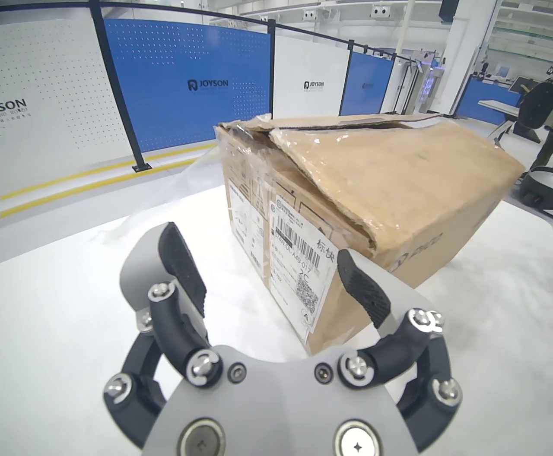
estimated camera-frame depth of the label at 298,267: 170 millimetres.
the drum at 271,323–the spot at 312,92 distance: Not in view.
